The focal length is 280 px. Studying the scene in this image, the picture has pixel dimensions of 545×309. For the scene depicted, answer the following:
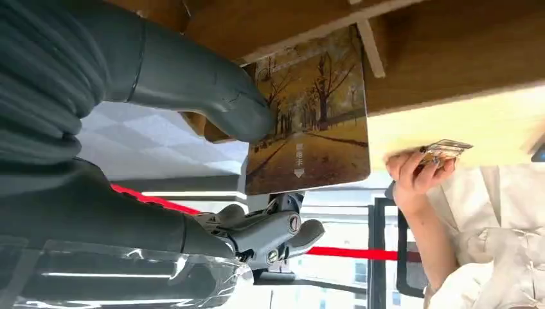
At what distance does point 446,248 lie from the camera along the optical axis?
27.76 inches

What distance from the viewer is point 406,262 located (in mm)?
949

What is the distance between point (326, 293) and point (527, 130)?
3501mm

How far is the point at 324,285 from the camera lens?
3417 mm

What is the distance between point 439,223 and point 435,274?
5.19 inches

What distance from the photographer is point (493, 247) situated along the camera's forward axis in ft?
2.15

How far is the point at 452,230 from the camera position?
735 millimetres

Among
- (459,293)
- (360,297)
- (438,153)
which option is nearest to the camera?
(438,153)

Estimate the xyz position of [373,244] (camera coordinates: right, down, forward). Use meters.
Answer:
(1.168, 1.026, 3.218)

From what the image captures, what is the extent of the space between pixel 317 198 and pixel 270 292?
137.3 centimetres

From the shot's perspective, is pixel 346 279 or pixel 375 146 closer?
pixel 375 146

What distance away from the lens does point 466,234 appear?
698 millimetres

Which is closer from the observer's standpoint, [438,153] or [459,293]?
[438,153]

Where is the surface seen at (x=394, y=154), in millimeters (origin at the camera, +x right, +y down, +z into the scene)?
(210, -4, 479)

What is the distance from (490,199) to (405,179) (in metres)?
0.39

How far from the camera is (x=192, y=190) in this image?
11.980 feet

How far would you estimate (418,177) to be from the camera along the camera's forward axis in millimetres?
454

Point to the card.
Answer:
(308, 112)
